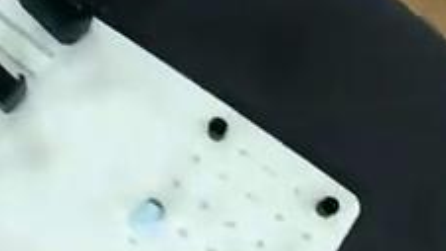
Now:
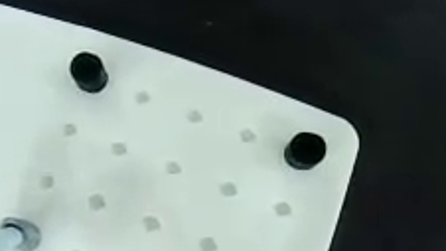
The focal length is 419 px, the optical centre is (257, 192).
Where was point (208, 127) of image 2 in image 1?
[276, 180]
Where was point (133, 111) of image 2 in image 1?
[235, 158]
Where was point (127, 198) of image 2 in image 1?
[220, 206]
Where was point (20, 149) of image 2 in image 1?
[163, 160]
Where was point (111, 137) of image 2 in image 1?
[219, 169]
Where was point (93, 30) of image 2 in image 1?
[225, 104]
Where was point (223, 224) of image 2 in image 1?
[271, 235]
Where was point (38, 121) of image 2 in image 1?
[177, 147]
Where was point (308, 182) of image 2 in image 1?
[324, 225]
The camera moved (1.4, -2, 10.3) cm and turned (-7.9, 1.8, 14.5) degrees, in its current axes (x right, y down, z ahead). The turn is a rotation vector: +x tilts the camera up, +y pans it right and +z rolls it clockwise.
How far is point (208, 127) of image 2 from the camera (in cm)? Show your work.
Match in image 1: (276, 180)
Lens distortion: small
Corrected for the turn = (276, 180) rotated by (7.9, -1.8, -14.5) degrees = (252, 119)
Parallax in x = 252 − 208 = 44 px
Pixels from centre = 252 − 257 = -5 px
Depth = (focal length × move right − pixels from centre × move ahead) ÷ parallax = (419 × 1.4 − (-5) × 10.3) ÷ 44 = (586.6 − (-51.5)) ÷ 44 = 638.1 ÷ 44 = 14.5 cm
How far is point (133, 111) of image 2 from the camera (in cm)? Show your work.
Match in image 1: (235, 158)
Lens distortion: too large to triangulate
Depth ≈ 14.0 cm
